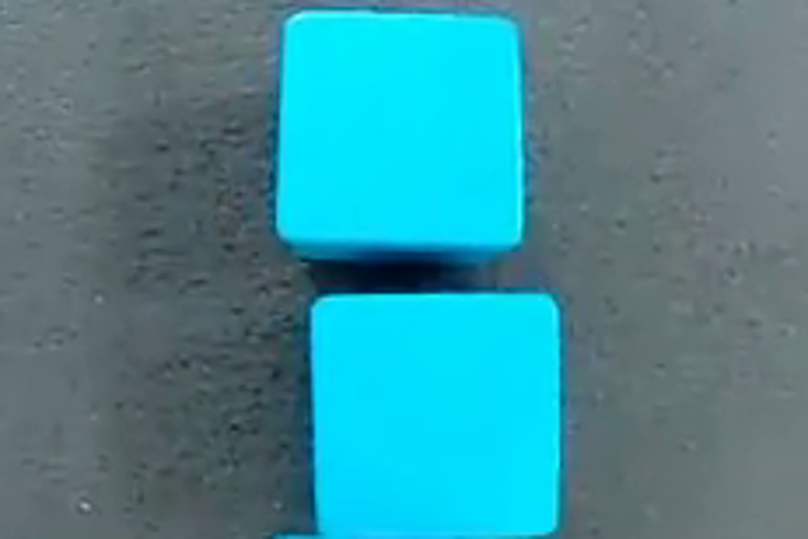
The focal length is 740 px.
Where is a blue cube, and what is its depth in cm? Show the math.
Pixel: (404, 106)
Opposite edges: (281, 134), (522, 134)
Span in the image = 522 − 281 = 241 px
True span ≈ 2.9 cm
Depth = focal length × true span ÷ span in the image = 740 × 2.9 ÷ 241 = 8.9 cm
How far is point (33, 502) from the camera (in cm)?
11.8
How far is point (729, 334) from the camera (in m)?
0.115
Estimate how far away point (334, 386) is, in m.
0.087
